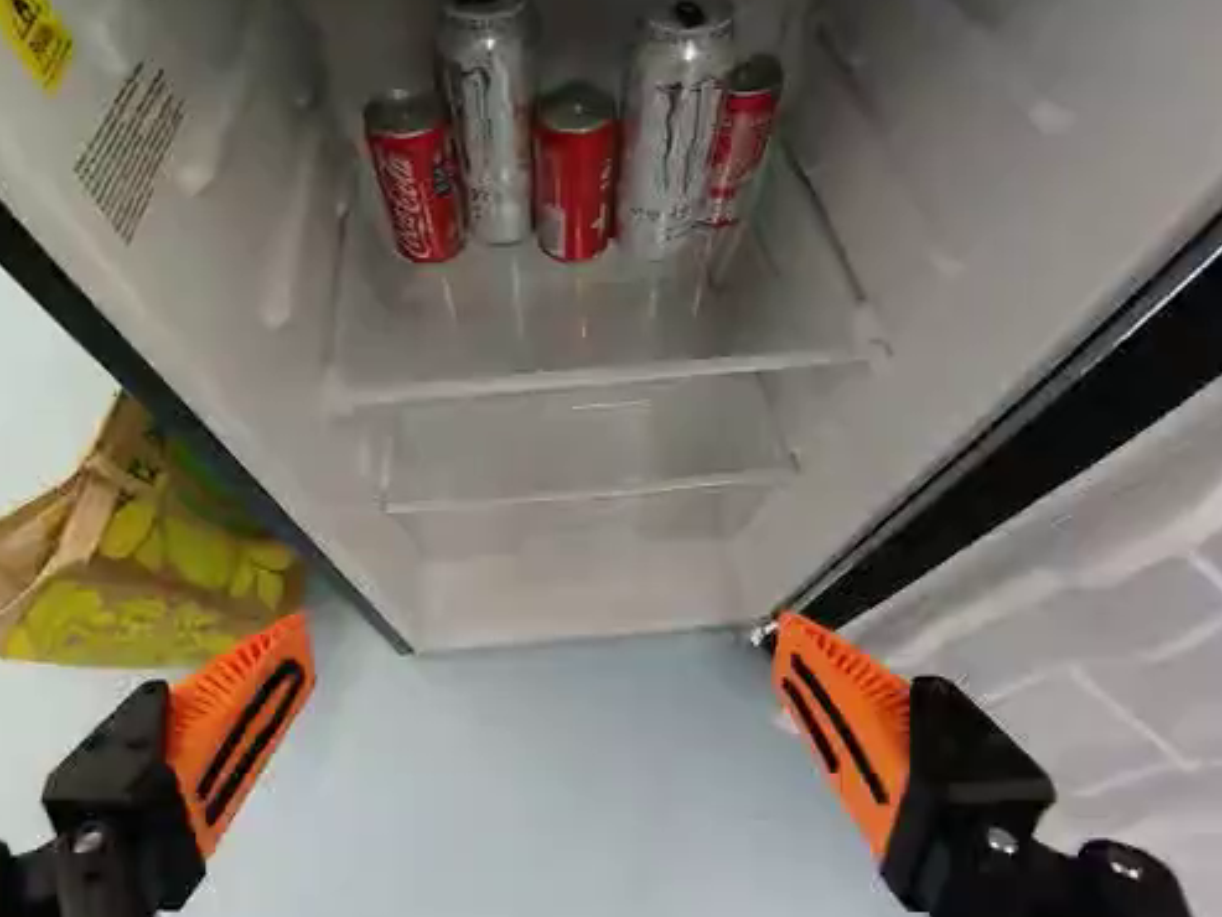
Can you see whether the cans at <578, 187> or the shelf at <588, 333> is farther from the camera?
the shelf
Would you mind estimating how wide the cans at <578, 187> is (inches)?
2.1 inches
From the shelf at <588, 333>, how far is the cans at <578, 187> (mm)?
193 millimeters
